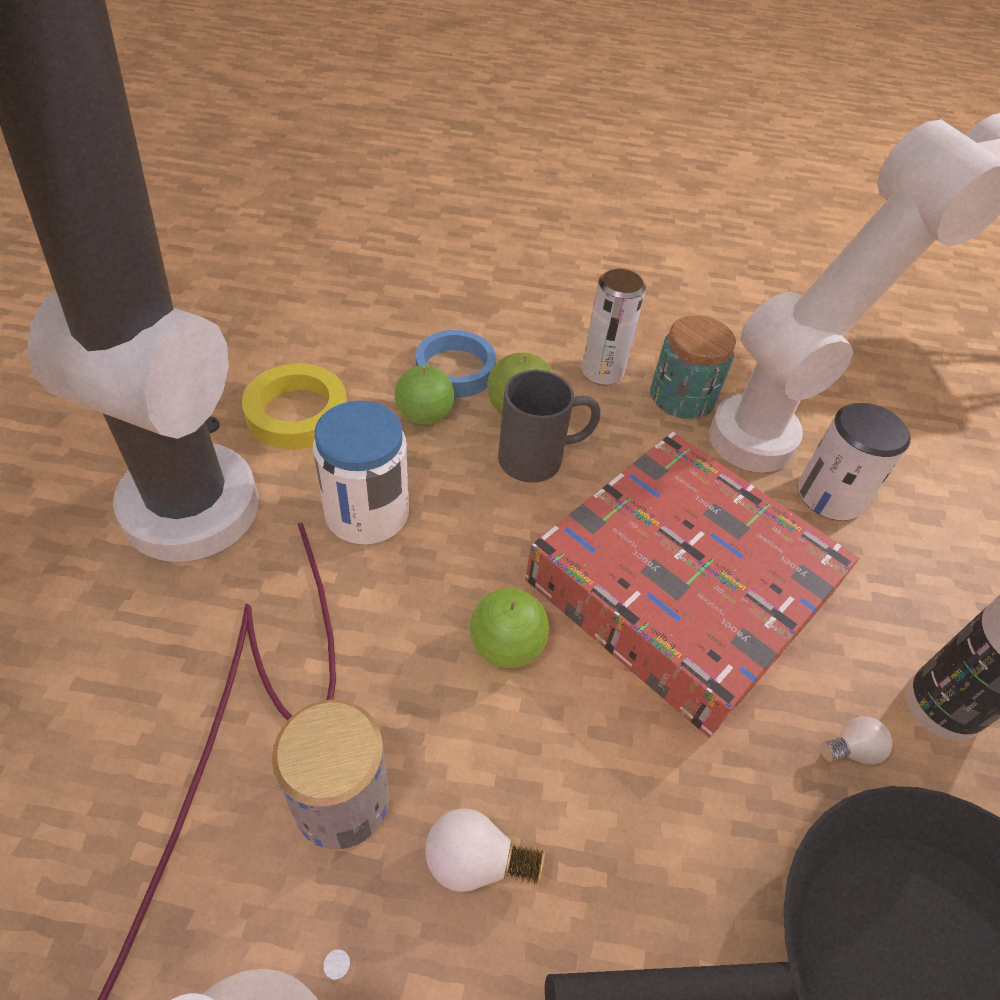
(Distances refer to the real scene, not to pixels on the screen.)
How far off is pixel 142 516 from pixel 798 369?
641mm

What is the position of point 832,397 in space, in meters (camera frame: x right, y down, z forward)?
(0.411, -0.127, 0.949)

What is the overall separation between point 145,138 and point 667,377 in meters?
0.951

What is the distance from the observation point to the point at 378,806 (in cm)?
56.1

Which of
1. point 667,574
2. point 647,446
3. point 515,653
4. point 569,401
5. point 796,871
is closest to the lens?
point 796,871

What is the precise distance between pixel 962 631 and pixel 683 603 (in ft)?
0.736

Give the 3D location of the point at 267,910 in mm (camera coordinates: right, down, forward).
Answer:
(-168, 296, 553)

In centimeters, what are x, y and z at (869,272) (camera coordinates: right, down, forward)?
(33.8, -20.8, 70.2)

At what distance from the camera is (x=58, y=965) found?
1.719 feet

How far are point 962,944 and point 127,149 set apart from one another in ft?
2.651

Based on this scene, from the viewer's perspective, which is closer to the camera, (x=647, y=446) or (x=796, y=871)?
(x=796, y=871)

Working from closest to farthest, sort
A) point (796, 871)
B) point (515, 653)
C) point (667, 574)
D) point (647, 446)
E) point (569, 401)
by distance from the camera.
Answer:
1. point (796, 871)
2. point (515, 653)
3. point (667, 574)
4. point (569, 401)
5. point (647, 446)

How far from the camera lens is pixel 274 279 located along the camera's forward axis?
1023mm

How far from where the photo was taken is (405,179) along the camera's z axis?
3.962ft

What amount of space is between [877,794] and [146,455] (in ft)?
2.144

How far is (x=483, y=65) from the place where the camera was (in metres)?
1.498

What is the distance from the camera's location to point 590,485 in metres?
0.831

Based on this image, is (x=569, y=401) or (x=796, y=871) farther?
(x=569, y=401)

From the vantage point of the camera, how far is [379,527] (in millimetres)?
739

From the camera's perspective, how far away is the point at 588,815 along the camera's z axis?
2.004ft

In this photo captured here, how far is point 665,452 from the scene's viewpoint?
0.787 meters

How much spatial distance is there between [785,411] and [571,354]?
27.8cm
